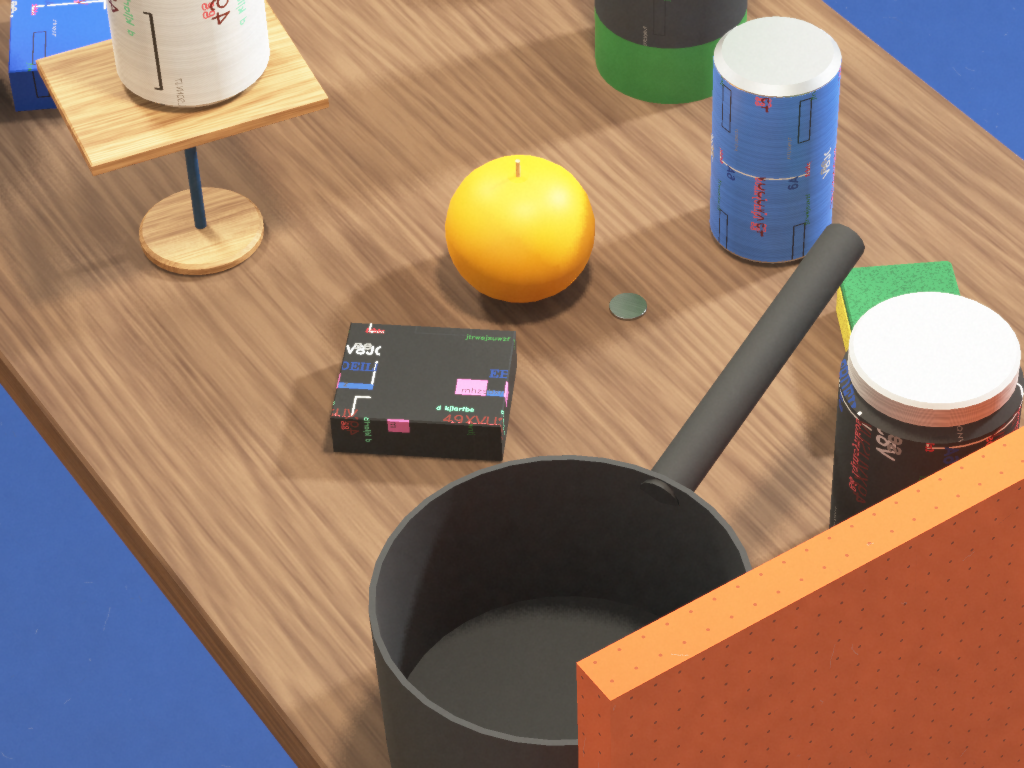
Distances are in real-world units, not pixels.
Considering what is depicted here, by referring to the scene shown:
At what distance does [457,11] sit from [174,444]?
0.387 meters

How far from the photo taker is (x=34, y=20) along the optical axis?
168.4cm

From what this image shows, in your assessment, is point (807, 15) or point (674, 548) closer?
point (674, 548)

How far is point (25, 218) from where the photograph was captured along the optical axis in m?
1.602

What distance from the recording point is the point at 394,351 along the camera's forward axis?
58.19 inches

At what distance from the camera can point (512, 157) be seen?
152.0cm

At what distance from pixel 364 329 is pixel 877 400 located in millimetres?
315

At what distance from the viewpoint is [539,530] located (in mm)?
1352

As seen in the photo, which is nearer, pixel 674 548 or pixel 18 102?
pixel 674 548

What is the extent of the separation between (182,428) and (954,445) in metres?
0.413

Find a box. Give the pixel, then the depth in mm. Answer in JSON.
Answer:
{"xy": [424, 391], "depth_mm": 1456}

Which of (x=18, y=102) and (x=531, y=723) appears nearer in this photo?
(x=531, y=723)

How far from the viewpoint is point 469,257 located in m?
1.502

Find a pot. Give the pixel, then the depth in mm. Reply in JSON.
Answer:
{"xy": [563, 564], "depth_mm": 1368}

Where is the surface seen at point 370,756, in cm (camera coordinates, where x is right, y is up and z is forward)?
(-6.5, -17.1, 132.2)

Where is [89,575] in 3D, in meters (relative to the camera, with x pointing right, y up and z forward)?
(-0.394, -0.179, 2.692)

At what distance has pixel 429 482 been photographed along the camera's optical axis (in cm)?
144.6

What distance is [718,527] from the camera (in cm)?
129.4

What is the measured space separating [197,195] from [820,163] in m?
0.336
